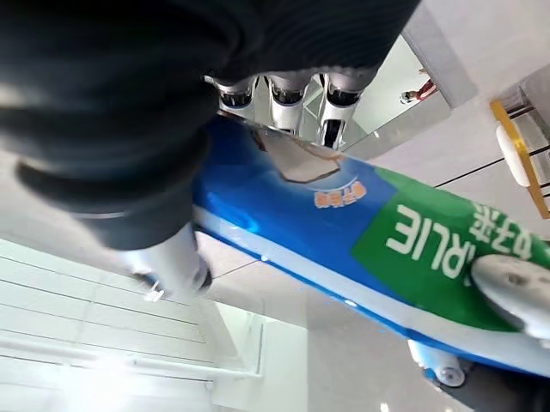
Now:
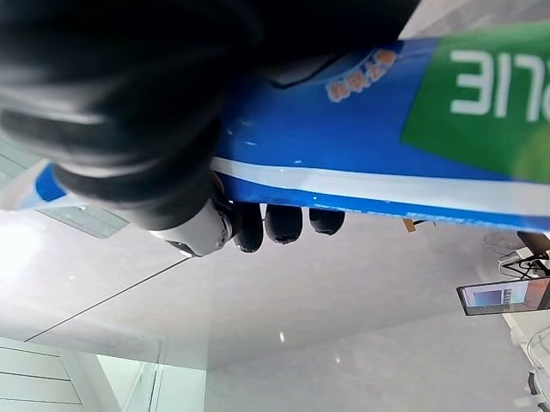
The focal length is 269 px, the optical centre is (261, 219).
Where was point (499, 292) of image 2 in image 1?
out of view
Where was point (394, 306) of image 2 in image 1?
hidden
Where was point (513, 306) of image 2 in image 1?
out of view
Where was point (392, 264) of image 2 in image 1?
hidden
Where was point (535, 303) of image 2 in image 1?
out of view
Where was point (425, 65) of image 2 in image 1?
moved
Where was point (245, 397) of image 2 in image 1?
[344, 355]
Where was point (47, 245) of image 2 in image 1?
hidden
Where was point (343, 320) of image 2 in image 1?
hidden
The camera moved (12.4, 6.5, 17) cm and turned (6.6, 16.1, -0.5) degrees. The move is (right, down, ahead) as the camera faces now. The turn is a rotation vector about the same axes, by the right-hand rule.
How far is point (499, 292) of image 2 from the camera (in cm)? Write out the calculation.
Match in image 1: out of view, so can't triangulate
Depth by eye ≈ 67.8 cm
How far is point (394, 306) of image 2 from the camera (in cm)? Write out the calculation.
Match in image 1: hidden, so can't triangulate
Depth by eye ≈ 109.2 cm
